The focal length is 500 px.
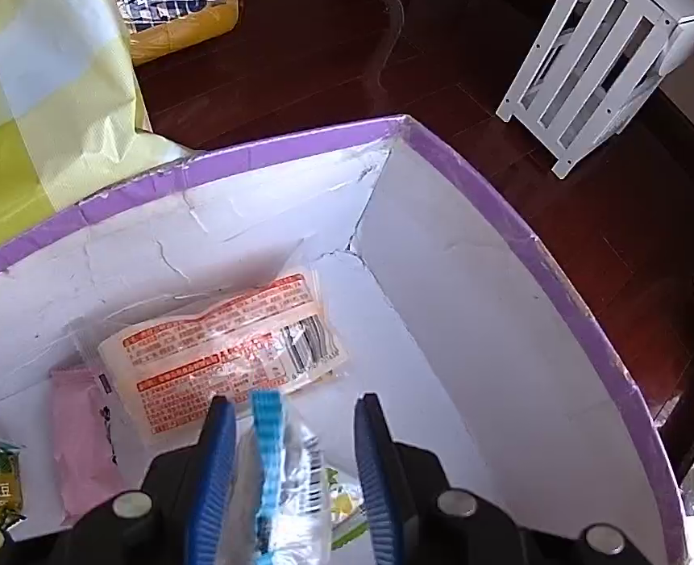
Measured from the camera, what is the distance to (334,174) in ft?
0.733

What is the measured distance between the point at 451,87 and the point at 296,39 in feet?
1.280

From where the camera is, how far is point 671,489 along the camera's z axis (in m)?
0.160

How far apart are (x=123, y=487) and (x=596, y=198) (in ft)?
3.762

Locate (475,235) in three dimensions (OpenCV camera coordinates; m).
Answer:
(0.058, -0.021, 0.216)

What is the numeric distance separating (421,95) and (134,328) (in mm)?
1023

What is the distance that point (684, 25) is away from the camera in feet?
2.083

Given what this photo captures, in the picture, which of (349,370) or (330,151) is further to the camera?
(349,370)

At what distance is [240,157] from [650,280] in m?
1.097

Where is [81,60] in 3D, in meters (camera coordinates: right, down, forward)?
(-0.094, -0.082, 0.149)

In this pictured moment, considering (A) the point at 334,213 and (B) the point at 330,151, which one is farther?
(A) the point at 334,213

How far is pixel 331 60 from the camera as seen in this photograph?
3.536ft

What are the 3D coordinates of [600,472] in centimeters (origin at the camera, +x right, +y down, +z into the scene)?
(11.8, 8.5, 19.5)

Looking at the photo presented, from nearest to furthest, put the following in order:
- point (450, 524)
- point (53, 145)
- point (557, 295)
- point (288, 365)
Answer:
1. point (450, 524)
2. point (53, 145)
3. point (557, 295)
4. point (288, 365)

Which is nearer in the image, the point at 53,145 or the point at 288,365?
the point at 53,145

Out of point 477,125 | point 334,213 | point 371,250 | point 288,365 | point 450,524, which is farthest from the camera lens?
point 477,125

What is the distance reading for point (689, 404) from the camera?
87.2cm

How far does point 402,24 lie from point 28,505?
4.368 ft

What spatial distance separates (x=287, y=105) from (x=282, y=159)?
0.856 m

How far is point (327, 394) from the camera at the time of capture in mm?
267

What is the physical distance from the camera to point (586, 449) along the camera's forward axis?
0.662 ft

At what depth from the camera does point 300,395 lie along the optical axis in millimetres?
263

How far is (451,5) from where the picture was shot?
1318 millimetres
